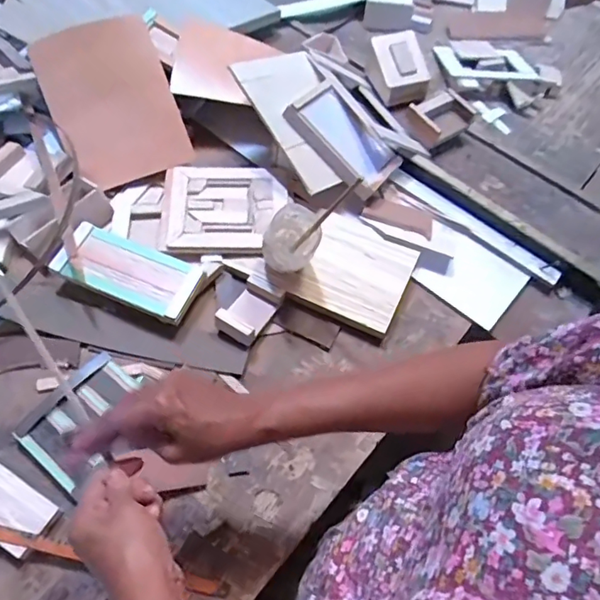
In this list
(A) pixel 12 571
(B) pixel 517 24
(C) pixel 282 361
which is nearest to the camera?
(A) pixel 12 571

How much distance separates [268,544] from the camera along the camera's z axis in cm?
49.8

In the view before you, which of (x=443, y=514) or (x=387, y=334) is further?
(x=387, y=334)

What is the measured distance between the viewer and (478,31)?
3.289 ft

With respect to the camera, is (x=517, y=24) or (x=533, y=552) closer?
(x=533, y=552)

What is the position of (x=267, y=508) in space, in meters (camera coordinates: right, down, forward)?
(-0.034, 0.217, 0.515)

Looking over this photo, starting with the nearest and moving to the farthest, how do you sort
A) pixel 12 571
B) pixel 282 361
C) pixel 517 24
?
pixel 12 571
pixel 282 361
pixel 517 24

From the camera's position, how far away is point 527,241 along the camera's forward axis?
0.68 meters

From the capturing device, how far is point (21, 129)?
0.71 m

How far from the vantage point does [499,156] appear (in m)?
0.78

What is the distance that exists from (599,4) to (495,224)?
70.7 centimetres

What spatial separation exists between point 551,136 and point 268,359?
0.62 metres

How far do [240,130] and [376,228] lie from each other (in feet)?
0.86

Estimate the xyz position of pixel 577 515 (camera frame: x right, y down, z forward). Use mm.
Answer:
(117, 91, 209)

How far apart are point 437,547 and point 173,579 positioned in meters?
0.18

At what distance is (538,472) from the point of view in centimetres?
23.1

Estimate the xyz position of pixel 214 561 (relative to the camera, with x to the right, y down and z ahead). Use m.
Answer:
(-0.084, 0.257, 0.486)

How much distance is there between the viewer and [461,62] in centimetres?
87.4

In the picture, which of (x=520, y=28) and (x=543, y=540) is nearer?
(x=543, y=540)

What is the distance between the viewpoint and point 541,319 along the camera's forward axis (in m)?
0.65

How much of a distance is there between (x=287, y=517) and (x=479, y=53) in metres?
0.84

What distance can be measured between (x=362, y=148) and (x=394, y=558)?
56.2cm

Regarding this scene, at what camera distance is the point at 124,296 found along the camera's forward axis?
592 mm
